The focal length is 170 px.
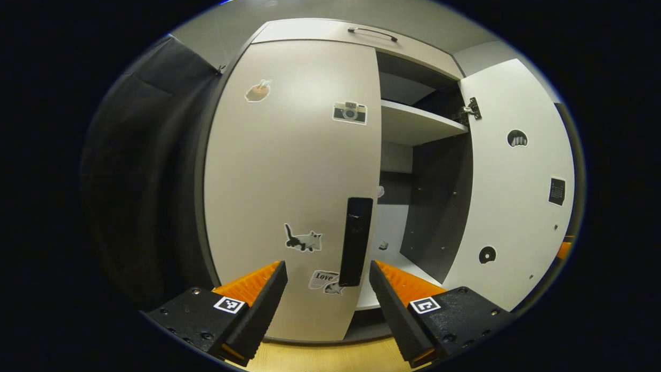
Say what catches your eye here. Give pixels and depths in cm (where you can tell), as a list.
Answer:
- bar handle (374, 31)
- white shelf (420, 122): 30.3 cm
- wooden floor (329, 359)
- black vertical handle (356, 241): 18.8 cm

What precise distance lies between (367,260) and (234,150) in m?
0.241

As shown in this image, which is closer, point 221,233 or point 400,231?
point 221,233

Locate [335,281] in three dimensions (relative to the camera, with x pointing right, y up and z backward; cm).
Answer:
(0.8, -16.9, -22.9)

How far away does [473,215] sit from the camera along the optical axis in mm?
256

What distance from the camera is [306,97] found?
0.210m

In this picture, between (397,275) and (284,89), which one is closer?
(397,275)

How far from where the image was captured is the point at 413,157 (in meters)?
0.524

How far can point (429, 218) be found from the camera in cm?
42.0

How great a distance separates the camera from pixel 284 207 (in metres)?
0.212

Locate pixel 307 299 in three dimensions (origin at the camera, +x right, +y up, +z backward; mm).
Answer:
(-38, -216, -226)

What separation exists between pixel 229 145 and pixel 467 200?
454 millimetres

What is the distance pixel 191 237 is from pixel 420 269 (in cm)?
90.6

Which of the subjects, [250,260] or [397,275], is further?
[250,260]

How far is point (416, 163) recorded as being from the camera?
20.14 inches

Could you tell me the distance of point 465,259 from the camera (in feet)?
0.813

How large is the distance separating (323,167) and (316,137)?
0.046 m

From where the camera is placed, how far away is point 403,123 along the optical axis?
1.090 ft
